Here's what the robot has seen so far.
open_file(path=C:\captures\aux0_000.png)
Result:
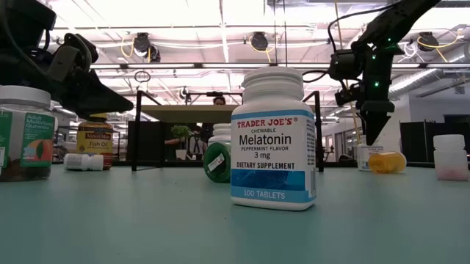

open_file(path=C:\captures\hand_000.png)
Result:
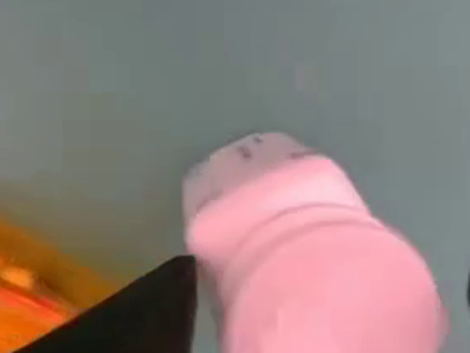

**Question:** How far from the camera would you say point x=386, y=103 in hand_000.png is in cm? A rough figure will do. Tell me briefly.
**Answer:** The depth is 17cm.

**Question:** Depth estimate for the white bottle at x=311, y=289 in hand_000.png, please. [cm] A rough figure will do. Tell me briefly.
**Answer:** Looks like 9cm.

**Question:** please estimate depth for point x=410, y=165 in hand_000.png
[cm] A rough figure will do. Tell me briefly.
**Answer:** The depth is 17cm.

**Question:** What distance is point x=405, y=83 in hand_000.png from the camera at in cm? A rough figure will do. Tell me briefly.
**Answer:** Depth: 17cm.

